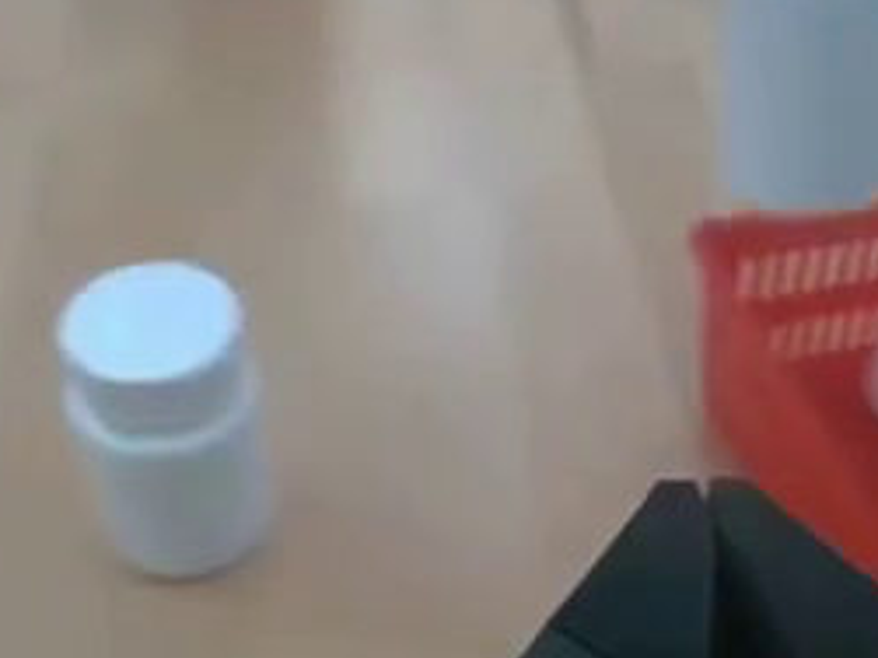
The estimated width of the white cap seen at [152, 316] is 3.5 centimeters.
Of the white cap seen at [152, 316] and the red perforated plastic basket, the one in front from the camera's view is the white cap.
